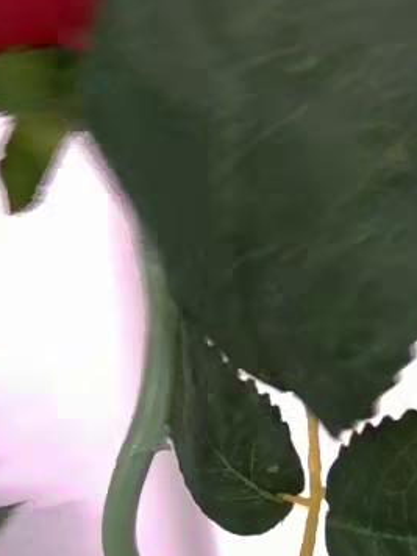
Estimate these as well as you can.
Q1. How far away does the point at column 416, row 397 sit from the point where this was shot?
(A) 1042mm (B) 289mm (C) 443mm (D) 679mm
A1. B

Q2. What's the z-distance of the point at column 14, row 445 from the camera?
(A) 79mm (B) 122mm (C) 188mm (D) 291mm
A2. D

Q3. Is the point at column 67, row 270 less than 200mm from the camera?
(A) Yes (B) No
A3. B

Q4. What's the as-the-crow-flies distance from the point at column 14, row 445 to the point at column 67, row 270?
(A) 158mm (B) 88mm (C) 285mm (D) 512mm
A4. B

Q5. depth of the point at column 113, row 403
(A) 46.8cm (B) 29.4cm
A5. B

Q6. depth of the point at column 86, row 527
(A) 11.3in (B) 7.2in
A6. A

